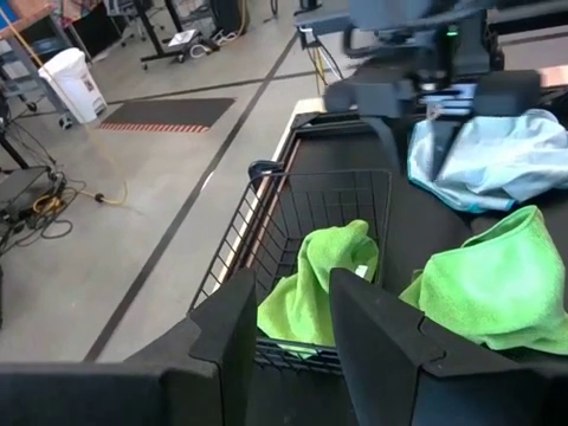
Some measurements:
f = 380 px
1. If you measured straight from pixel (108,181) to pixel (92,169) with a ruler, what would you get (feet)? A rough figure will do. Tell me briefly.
Best guess: 1 foot.
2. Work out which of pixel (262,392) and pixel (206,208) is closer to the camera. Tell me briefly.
Looks like pixel (262,392).
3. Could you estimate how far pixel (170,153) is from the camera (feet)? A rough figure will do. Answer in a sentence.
The depth is 10 feet.
